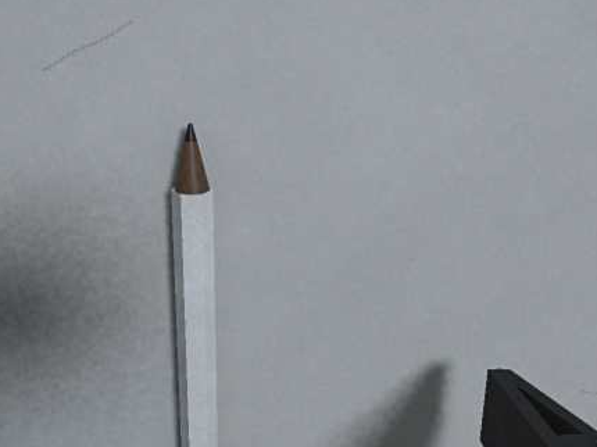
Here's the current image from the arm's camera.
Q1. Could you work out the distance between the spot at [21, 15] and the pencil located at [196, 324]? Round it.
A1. 7 cm

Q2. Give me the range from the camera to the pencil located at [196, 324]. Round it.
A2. 16 cm

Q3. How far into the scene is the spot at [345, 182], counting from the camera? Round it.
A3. 16 cm

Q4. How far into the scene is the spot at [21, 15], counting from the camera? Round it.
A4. 14 cm

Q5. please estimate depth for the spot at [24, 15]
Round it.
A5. 14 cm

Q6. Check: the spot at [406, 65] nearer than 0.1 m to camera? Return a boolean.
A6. false

